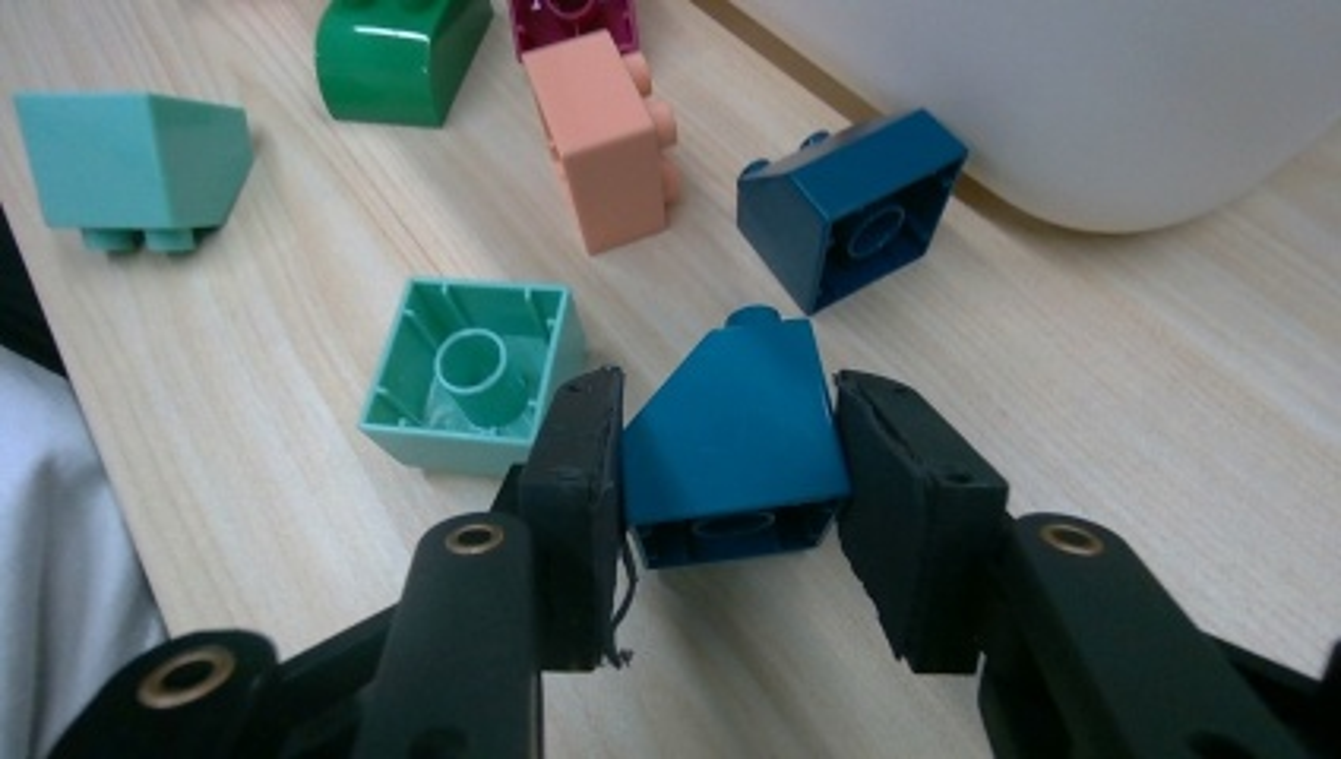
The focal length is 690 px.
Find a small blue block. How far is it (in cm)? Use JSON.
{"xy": [839, 207], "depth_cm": 11.9}
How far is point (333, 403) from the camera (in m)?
0.144
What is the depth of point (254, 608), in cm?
12.6
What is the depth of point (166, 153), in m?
0.152
